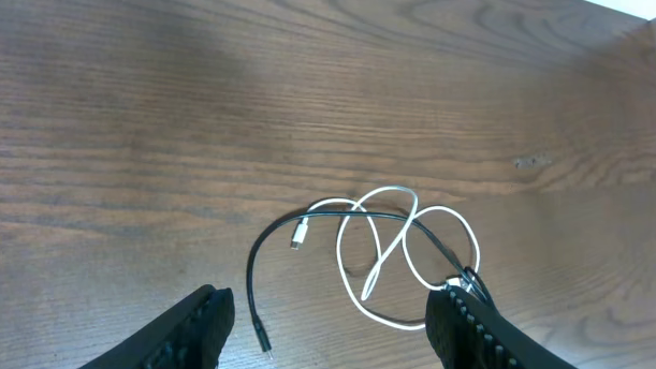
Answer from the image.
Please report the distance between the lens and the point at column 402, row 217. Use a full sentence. In camera coordinates, the point at column 402, row 217 has a depth of 0.376 m.
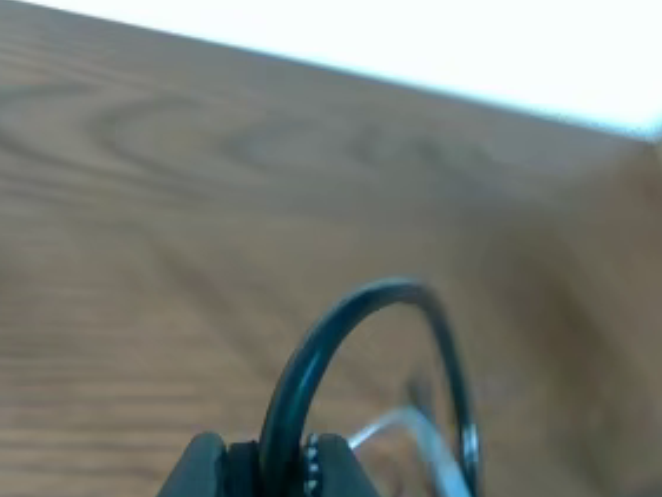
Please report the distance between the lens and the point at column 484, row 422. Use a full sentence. In camera coordinates, the point at column 484, row 422 has a depth of 0.615 m.
